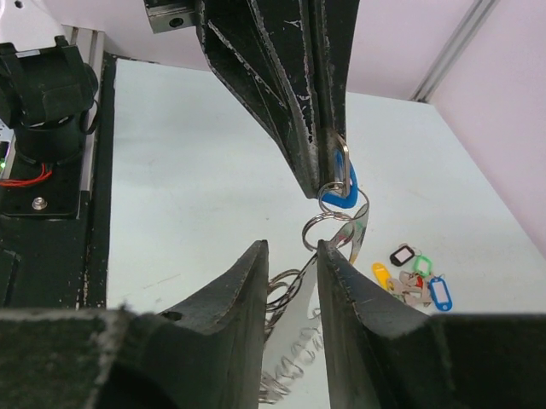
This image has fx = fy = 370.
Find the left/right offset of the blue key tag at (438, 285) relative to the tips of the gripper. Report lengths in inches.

right 8.0 in

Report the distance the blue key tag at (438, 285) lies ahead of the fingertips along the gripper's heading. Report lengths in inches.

6.2 in

